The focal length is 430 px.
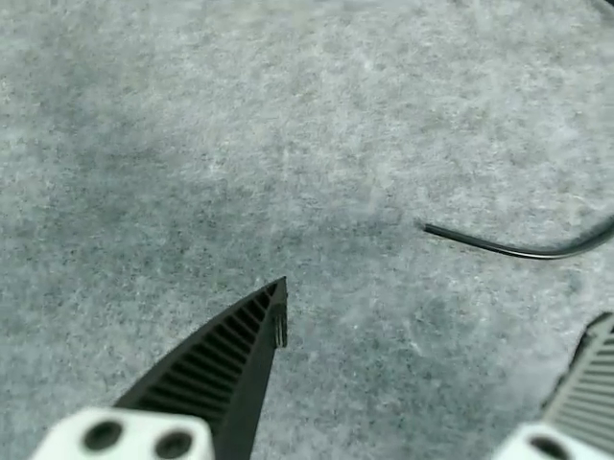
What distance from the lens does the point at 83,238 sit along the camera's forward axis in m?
0.18

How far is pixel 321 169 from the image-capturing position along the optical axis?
0.18 meters

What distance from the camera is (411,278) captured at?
17.1 cm

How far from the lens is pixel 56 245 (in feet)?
0.60

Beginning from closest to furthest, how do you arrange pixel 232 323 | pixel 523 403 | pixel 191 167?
pixel 232 323, pixel 523 403, pixel 191 167

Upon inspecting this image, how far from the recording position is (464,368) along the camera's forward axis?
165 mm

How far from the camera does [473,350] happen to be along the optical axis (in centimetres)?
16.5

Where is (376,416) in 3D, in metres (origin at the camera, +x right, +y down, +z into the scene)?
(0.026, 0.070, 0.165)

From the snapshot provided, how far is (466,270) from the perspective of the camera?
6.68 inches

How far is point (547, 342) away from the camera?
0.16m

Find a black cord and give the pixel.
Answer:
(499, 248)

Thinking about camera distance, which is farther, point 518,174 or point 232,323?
point 518,174

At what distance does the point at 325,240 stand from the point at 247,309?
6.5cm

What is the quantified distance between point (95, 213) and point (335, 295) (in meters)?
0.11

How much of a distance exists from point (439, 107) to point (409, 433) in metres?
0.13

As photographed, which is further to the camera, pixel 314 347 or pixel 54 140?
pixel 54 140

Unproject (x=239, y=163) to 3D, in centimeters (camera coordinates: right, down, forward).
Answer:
(-2.8, -2.9, 18.2)

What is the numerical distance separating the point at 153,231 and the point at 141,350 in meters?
0.05
